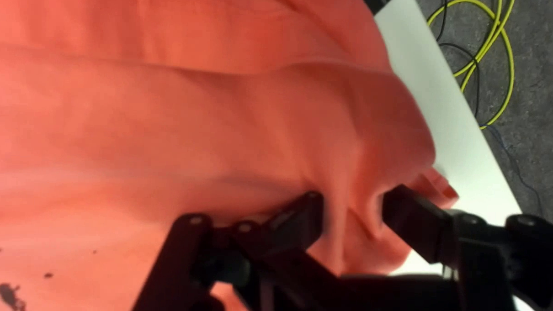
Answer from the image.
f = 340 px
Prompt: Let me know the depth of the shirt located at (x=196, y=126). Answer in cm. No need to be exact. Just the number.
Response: 12

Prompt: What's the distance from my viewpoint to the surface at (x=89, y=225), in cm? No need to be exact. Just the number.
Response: 13

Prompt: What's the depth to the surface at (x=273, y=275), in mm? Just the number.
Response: 95

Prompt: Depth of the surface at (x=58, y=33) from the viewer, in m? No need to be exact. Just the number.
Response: 0.11

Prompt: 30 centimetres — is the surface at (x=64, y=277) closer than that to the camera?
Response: yes

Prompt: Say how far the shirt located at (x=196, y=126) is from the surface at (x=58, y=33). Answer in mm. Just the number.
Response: 50

